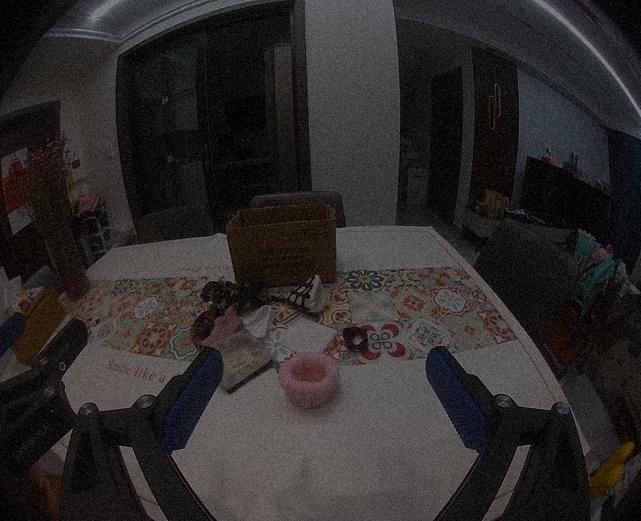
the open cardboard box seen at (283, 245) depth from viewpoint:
0.506 m.
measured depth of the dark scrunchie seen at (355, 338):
0.421 m.
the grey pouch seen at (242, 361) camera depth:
0.363 m.
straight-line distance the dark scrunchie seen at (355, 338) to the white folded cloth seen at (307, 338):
0.082 m.
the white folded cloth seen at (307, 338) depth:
0.416 m.
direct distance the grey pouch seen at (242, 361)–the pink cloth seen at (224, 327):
0.075 m.
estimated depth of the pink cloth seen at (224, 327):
0.402 m.
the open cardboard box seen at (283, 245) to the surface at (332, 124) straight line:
1.232 m.
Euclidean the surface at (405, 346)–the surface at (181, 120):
1.984 m.
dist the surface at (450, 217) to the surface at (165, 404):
3.334 m.
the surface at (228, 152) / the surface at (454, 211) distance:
3.403 m.
